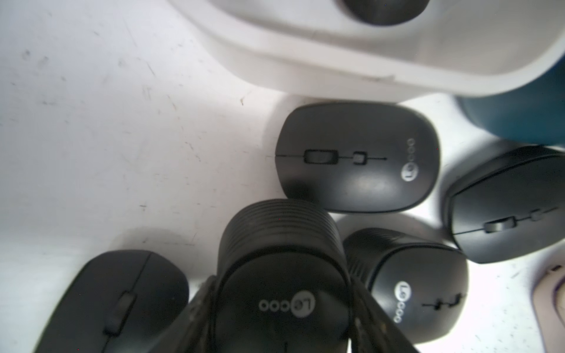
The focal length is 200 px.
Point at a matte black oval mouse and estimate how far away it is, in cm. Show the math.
Location: (357, 153)
Opposite edges: (275, 157), (439, 157)
Size in pixels = 439 - 275 = 164 px
True size ≈ 8.6 cm
Distance = focal length · true size / size in pixels = 200 · 8.6 / 164 = 10.5 cm
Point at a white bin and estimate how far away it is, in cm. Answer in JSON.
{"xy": [350, 54], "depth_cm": 5.8}
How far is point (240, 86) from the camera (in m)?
0.117
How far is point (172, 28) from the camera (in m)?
0.110
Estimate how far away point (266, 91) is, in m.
0.119
